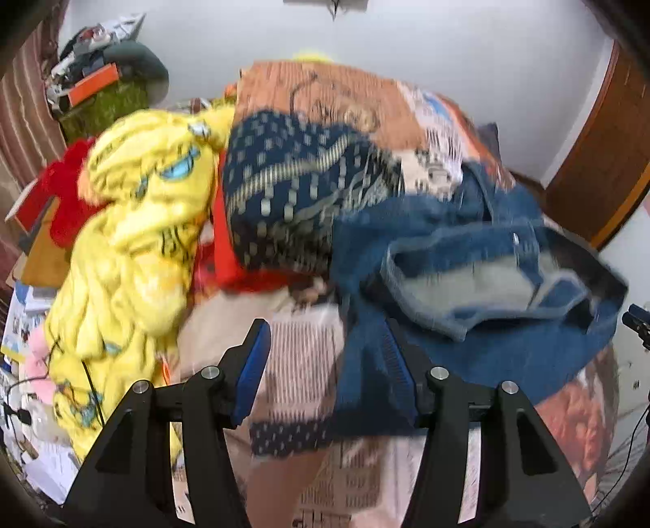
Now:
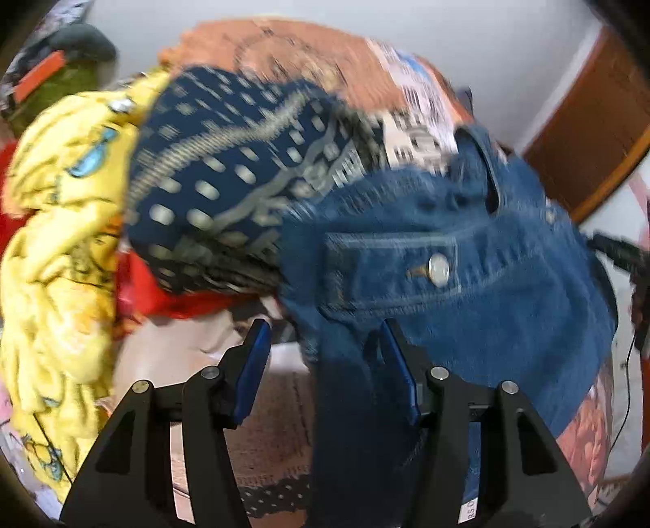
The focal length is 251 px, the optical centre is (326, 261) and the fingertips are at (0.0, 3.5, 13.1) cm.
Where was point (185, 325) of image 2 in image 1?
[249, 299]
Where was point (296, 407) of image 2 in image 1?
[331, 355]
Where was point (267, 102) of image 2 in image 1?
[321, 142]
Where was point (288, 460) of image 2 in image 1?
[319, 401]
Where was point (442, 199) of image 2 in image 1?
[443, 216]
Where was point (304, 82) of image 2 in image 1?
[347, 126]
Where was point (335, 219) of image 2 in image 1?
[368, 223]
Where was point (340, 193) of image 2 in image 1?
[371, 208]
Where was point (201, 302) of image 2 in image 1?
[266, 281]
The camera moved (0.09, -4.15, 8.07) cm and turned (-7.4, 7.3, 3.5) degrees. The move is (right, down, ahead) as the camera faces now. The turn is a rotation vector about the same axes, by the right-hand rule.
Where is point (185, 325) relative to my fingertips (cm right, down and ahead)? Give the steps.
Same point in image 1: (249, 299)
Lens distortion: too large to triangulate
Depth by eye ≈ 18.7 cm
Right of the camera ≈ -12.2 cm
Down from the camera ≈ 5.6 cm
From the fingertips = (right, down, depth) - fingertips = (-12.2, 5.6, 18.7) - (0.0, 3.5, 13.1) = (-12.2, 2.1, 5.6) cm
Is that point where the fingertips would close? no
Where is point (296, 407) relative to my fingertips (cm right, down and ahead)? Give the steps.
Same point in image 1: (331, 355)
Lens distortion: too large to triangulate
Depth by eye ≈ 15.1 cm
Right of the camera ≈ -2.1 cm
Down from the camera ≈ 10.1 cm
From the fingertips = (right, down, depth) - fingertips = (-2.1, 10.1, 15.1) - (0.0, 3.5, 13.1) = (-2.1, 6.6, 2.0) cm
Is that point where the fingertips would close? no
